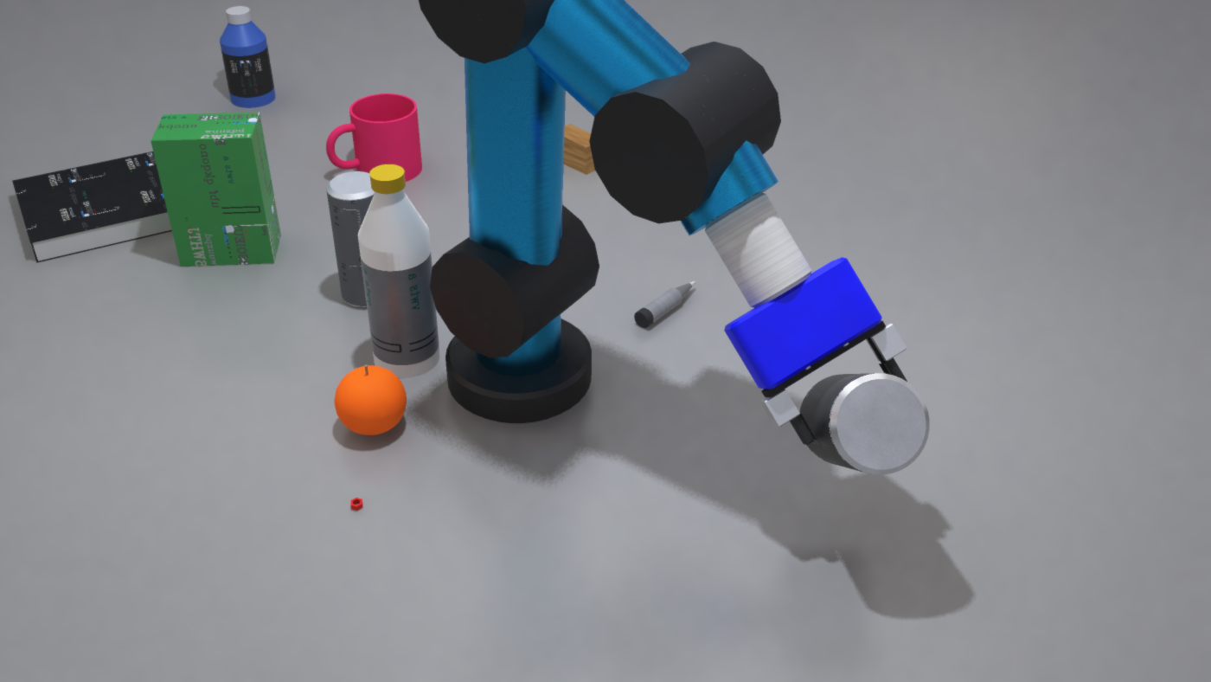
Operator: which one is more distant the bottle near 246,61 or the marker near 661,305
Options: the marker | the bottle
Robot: the bottle
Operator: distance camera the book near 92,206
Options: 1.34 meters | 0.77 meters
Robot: 1.34 meters
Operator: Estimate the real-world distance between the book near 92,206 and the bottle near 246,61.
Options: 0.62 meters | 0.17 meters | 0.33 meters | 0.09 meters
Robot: 0.33 meters
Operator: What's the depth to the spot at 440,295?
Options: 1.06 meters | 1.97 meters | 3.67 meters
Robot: 1.06 meters
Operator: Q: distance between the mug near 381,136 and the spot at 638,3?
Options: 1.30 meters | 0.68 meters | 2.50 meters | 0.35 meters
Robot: 0.68 meters
